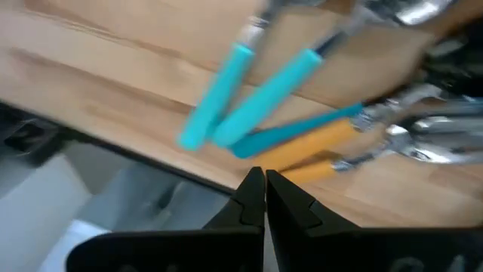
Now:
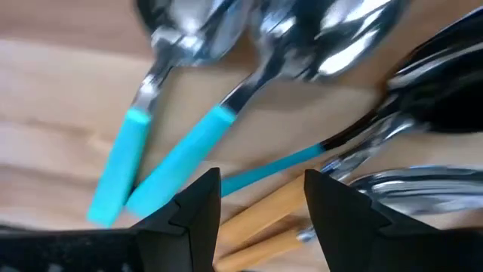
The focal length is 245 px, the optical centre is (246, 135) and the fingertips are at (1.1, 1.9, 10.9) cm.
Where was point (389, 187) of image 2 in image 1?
[432, 124]
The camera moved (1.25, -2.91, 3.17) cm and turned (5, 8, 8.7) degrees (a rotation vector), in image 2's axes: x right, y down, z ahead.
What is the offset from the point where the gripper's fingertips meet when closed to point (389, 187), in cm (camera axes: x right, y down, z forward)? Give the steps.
In image 1: (432, 124)
Lens distortion: small
Corrected for the turn = (432, 124) rotated by (-5, -8, -8.7) degrees = (381, 122)
Parallax in y = 122 - 187 = -65 px
Pixels from centre = 122 - 135 = -13 px
Depth = (focal length × move down - pixels from centre × move ahead) / parallax = (245 × (-2.91) - (-13) × 3.17) / (-65) = (-712.95 - (-41.21)) / (-65) = -671.74 / (-65) = 10.3 cm
Right of the camera = (x - centre x) × depth / focal length = (389 - 246) × 10.3 / 245 = 6.0 cm
Down from the camera = (y - centre y) × depth / focal length = (187 - 135) × 10.3 / 245 = 2.2 cm
Offset = (right, down, depth) - fingertips = (6.0, 2.2, 10.3) - (1.1, 1.9, 10.9) = (4.9, 0.3, -0.6) cm
Between the fingers? no
